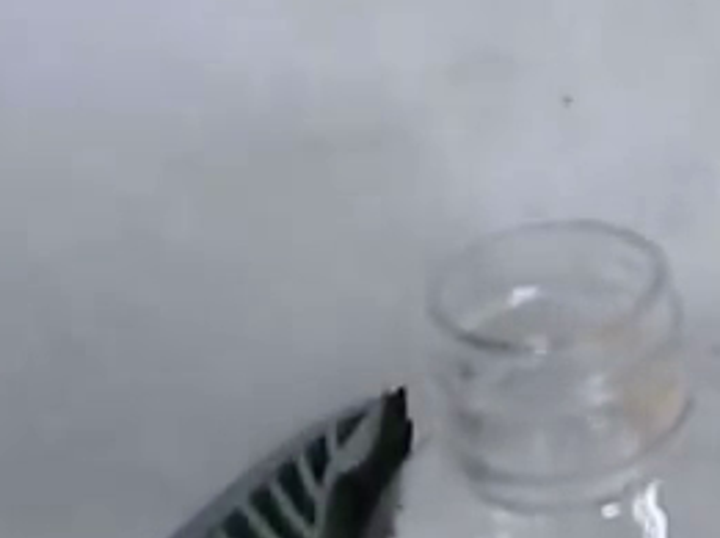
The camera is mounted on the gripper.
Give me the range from the camera to the spot at pixel 180,224.
135 mm.

how far away is the spot at pixel 122,415 from the spot at pixel 489,97
55 mm.

What's the distance to the spot at pixel 489,97 from the camera position?
123 mm.

